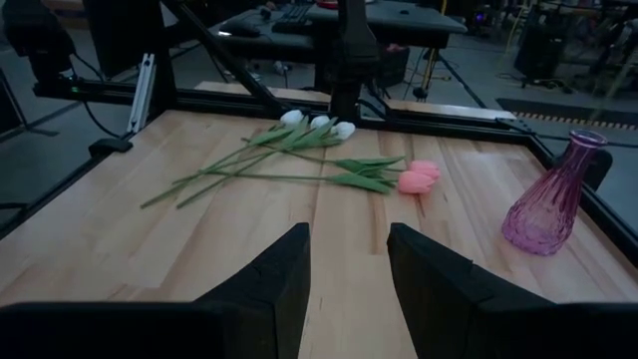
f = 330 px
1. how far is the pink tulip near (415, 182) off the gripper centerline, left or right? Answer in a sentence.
The sideways correction needed to align the end effector with the pink tulip near (415, 182) is 12.1 cm to the right.
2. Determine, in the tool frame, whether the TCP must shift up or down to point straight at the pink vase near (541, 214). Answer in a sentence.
For pointing at the pink vase near (541, 214), the required vertical shift in gripper coordinates is down.
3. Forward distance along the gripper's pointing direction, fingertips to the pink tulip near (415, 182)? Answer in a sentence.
Along where the gripper points, the separation between its tips and the pink tulip near (415, 182) is 33.6 cm.
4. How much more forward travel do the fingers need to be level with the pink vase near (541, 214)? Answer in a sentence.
Moving straight along its axis, the tool tip reaches the level of the pink vase near (541, 214) after 23.8 cm.
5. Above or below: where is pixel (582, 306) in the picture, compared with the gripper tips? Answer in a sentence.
Pixel (582, 306) appears below the gripper tips in the picture.
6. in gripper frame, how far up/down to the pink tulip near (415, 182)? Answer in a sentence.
The up/down offset of the pink tulip near (415, 182) from the tool axis, in the tool frame, is 11.0 cm down.
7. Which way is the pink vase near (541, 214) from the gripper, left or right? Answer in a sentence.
To reach the pink vase near (541, 214), the hand has to go right.
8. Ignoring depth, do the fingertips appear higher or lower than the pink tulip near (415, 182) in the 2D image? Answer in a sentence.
In the 2D image, the fingertips appear lower than the pink tulip near (415, 182).
